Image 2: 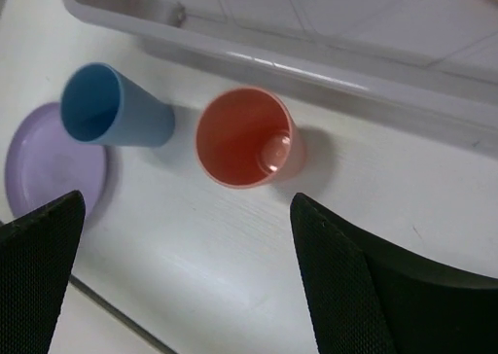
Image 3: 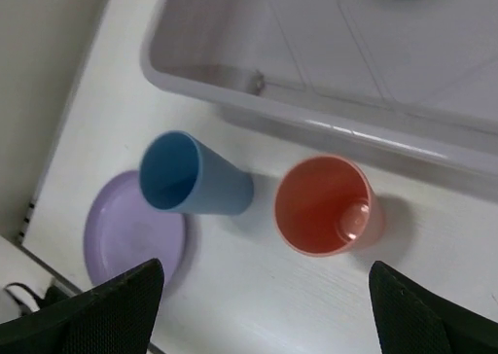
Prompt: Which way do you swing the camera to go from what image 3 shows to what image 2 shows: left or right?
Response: right

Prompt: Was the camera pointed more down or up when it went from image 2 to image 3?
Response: up

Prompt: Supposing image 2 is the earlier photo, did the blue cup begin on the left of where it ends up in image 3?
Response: yes

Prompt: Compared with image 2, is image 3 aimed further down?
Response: no

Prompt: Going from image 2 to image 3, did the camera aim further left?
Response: yes

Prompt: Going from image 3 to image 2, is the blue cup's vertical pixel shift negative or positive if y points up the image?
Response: positive

